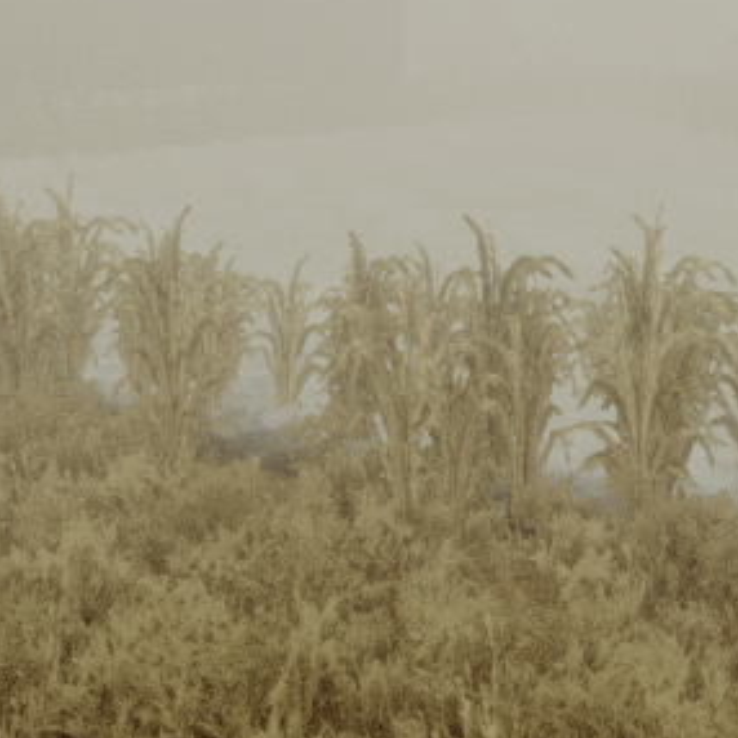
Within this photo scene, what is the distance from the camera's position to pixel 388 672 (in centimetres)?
439

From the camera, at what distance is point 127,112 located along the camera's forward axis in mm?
25187

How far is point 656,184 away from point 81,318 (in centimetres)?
1578

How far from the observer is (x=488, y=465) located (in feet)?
19.8

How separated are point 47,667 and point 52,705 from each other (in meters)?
0.17

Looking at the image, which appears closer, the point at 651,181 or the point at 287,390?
the point at 287,390

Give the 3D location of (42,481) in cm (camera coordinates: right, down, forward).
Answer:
(-228, 71, 615)

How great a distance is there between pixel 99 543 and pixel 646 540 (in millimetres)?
3160

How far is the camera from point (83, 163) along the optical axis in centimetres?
2557

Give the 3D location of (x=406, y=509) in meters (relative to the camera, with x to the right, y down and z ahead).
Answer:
(0.26, 0.87, 5.88)

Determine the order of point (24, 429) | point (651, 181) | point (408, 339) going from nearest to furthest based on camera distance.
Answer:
point (408, 339) → point (24, 429) → point (651, 181)

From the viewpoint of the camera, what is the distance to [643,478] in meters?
5.70

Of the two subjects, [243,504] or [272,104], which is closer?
[243,504]

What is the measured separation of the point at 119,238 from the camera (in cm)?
1621

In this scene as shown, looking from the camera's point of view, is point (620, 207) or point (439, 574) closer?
point (439, 574)

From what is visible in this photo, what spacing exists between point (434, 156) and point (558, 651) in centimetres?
2253

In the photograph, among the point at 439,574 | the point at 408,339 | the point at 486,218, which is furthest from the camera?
the point at 486,218

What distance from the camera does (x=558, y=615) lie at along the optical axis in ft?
15.3
